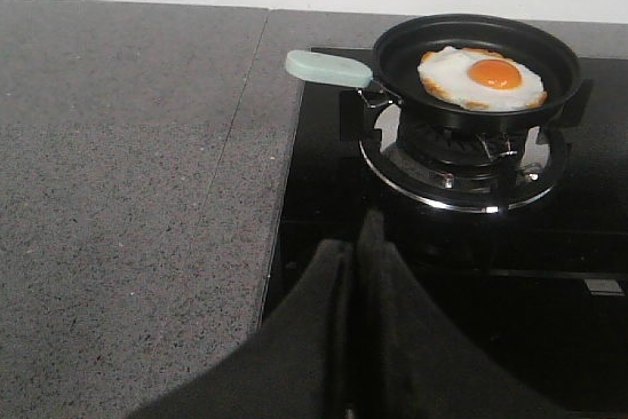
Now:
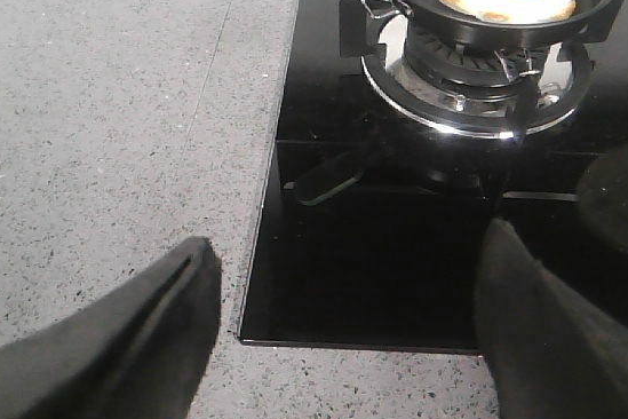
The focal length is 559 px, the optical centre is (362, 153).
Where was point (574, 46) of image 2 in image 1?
[551, 130]
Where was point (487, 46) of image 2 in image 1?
[470, 130]
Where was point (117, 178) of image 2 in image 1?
[136, 251]
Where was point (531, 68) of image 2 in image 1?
[509, 149]
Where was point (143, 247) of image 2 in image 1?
[159, 315]
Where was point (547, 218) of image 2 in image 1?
[531, 285]
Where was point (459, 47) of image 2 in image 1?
[446, 132]
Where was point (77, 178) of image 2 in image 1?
[99, 252]
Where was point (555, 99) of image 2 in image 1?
[535, 177]
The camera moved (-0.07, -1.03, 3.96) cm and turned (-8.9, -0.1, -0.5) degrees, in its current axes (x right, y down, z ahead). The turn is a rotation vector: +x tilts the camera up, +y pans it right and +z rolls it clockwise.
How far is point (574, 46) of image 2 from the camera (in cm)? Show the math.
In image 1: (551, 130)
Lens distortion: small
Without the rotation = (551, 130) rotated by (8.9, 0.1, 0.5) degrees = (556, 43)
Shift in x = 556 - 574 = -18 px
Pixels from centre = 556 - 362 = 194 px
Depth = (focal length × move right - pixels from centre × move ahead) / shift = (559 × (-0.07) - 194 × 3.96) / (-18) = (-39.13 - 768.24) / (-18) = -807.37 / (-18) = 44.9 cm
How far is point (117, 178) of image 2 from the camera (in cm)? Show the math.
In image 1: (136, 251)
Lens distortion: small
Without the rotation = (136, 251) rotated by (8.9, 0.1, 0.5) degrees = (140, 161)
Shift in x = 140 - 117 = 23 px
Pixels from centre = 140 - 362 = -222 px
Depth = (focal length × move right - pixels from centre × move ahead) / shift = (559 × (-0.07) - (-222) × 3.96) / 23 = (-39.13 - (-879.12)) / 23 = 839.99 / 23 = 36.5 cm
